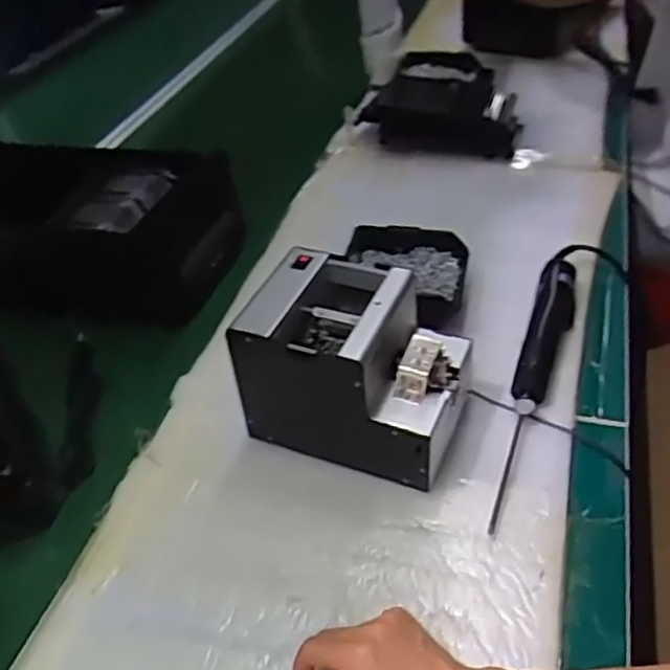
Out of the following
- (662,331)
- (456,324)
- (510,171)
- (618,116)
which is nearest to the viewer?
(456,324)

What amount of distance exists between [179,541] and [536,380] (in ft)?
1.156

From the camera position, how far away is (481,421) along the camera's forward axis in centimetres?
67.7

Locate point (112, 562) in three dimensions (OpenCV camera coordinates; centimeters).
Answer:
(-18.2, 18.7, 57.9)

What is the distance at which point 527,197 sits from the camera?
99.0cm

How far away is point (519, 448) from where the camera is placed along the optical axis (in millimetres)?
627

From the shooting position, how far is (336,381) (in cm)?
56.0

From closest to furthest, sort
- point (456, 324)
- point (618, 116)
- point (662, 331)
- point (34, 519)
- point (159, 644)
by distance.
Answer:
point (159, 644), point (34, 519), point (456, 324), point (618, 116), point (662, 331)

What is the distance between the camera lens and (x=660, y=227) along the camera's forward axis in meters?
1.244

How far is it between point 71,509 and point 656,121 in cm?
104.3

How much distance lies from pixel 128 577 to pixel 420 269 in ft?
1.403

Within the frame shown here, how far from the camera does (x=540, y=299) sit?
0.756m

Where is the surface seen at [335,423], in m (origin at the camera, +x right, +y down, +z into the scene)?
(0.000, 0.075, 0.596)

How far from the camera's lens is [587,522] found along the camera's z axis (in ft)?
1.917

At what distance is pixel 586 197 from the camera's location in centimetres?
101.9

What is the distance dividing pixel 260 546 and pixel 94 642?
0.142m

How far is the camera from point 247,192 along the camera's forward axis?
3.940 feet

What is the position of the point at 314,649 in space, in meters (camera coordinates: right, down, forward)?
(-0.013, 0.208, 0.467)

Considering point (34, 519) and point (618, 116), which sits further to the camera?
point (618, 116)

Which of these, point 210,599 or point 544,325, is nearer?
point 210,599

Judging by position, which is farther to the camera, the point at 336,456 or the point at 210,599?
the point at 336,456

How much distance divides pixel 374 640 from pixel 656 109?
1.003 m

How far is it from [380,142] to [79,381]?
22.95 inches
